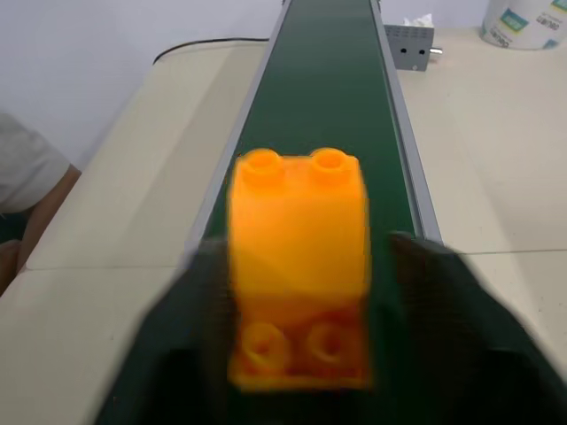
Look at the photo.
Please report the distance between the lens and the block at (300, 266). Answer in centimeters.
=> 9.0 centimeters.
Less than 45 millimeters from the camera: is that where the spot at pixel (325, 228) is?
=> No.
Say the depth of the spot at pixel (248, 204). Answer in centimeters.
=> 9.1 centimeters.
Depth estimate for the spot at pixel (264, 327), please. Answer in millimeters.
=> 92 millimeters.
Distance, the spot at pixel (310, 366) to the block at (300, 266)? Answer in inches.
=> 1.0 inches.
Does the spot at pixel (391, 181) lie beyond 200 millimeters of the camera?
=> No.
